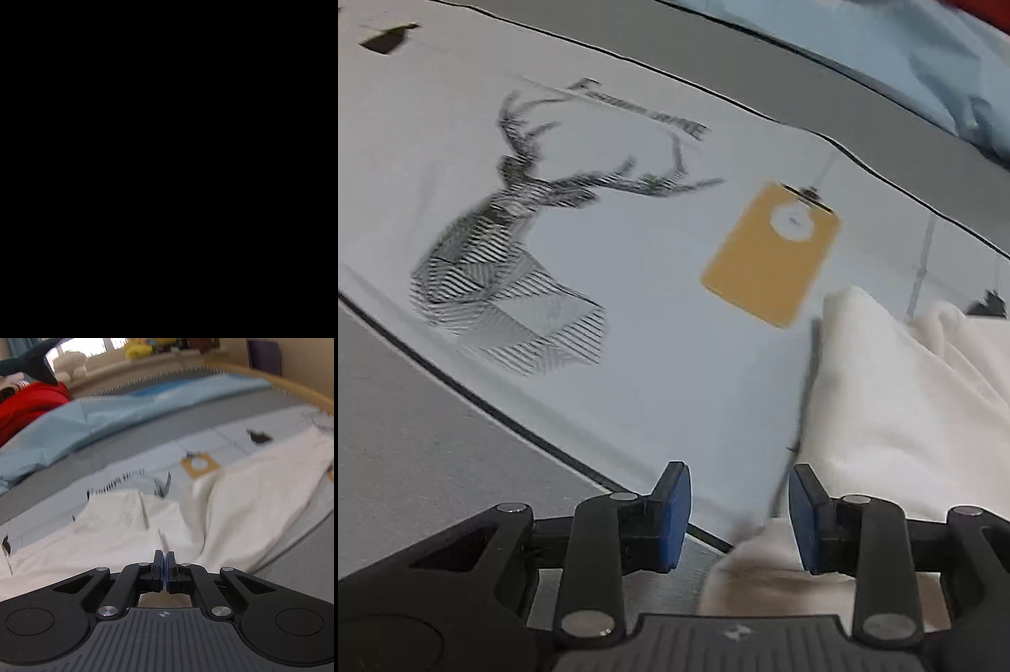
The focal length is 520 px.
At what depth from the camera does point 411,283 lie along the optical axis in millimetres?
266

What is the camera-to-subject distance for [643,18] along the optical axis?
0.479m

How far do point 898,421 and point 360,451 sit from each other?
0.854ft

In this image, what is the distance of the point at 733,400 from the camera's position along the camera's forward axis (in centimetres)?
25.9

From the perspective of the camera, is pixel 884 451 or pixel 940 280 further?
pixel 940 280

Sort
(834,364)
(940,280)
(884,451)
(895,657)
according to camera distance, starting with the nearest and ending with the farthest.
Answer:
1. (895,657)
2. (884,451)
3. (834,364)
4. (940,280)

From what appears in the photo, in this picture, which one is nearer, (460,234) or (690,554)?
(690,554)

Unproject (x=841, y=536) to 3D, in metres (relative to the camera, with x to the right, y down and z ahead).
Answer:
(0.033, 0.040, 0.094)

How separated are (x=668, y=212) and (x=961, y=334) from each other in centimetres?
19.9

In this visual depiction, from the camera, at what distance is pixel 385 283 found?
0.264 meters

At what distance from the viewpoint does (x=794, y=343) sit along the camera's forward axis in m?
0.284

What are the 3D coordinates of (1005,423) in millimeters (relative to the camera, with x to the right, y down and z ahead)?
(202, 54, 265)

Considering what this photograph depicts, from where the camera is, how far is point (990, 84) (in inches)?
16.90

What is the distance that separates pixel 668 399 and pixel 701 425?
0.068ft

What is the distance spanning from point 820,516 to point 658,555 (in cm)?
3.5

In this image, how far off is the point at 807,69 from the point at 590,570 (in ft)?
1.730

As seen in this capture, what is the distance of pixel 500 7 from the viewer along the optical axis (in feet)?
1.505

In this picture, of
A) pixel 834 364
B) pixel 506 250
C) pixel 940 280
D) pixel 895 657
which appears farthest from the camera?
pixel 940 280

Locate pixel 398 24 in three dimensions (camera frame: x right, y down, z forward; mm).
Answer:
(-311, -333, 422)

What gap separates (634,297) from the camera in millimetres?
284

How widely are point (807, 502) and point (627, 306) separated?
0.186 metres

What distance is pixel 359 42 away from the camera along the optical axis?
0.400m
